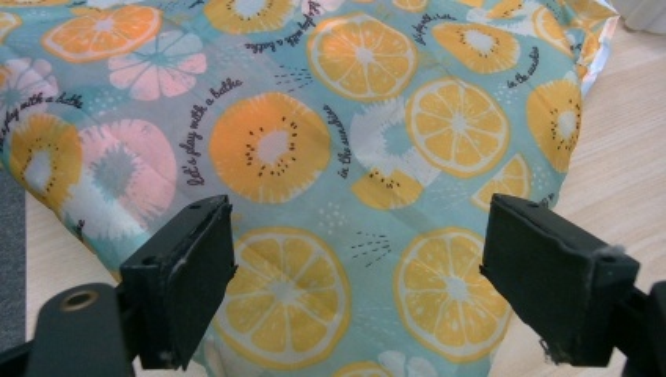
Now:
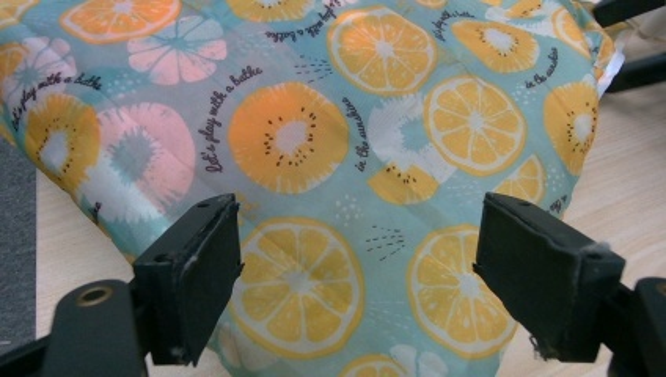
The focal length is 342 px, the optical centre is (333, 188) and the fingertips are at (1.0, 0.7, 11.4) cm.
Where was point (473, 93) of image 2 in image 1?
[455, 95]
